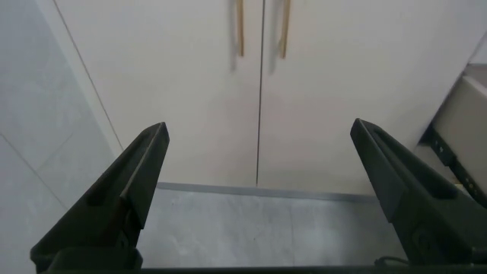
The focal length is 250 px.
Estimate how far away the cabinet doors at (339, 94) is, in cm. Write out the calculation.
True size ≈ 38.4 cm
Edge pixels: (261, 92), (443, 98)
Size in pixels = √((443 - 261)² + (98 - 92)²) = 182 px
Distance from the camera = focal length · true size / size in pixels = 250 · 38.4 / 182 = 52.7 cm
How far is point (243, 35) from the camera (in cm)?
46.8
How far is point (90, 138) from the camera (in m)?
0.632
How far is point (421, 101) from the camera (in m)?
0.516
